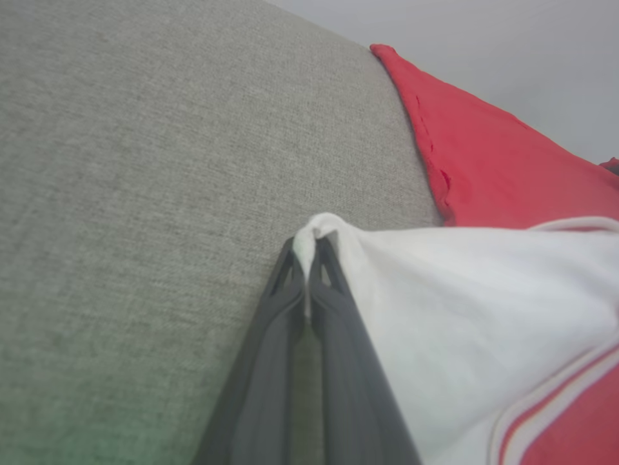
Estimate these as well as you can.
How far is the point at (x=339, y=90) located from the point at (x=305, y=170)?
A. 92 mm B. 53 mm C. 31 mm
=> A
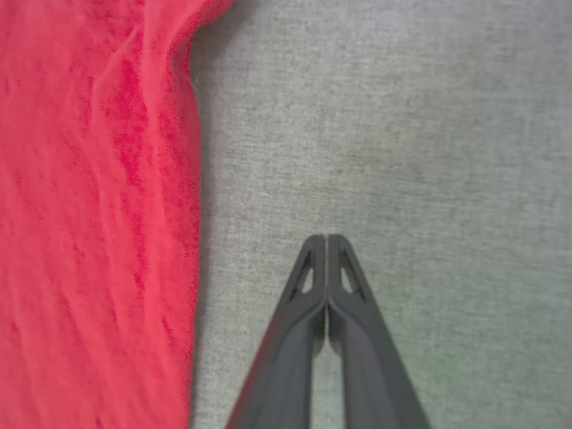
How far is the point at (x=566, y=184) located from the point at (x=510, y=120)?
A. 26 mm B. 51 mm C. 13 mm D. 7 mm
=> A
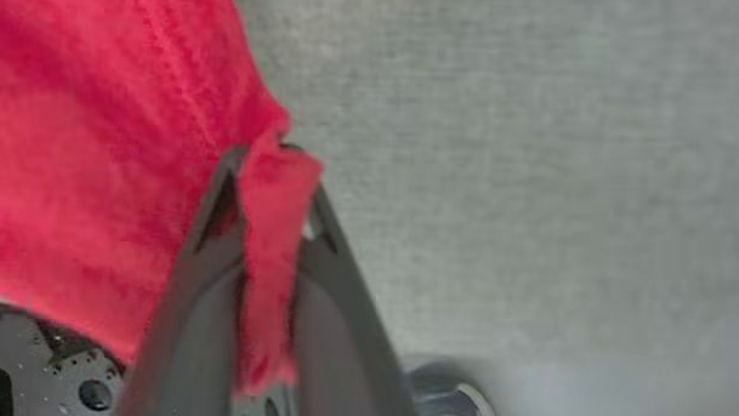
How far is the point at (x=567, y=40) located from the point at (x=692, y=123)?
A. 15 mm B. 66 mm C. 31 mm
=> C
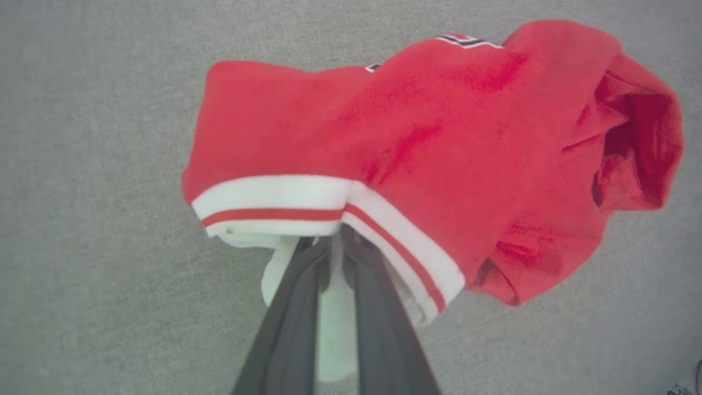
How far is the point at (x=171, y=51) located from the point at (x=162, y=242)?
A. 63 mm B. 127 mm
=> B
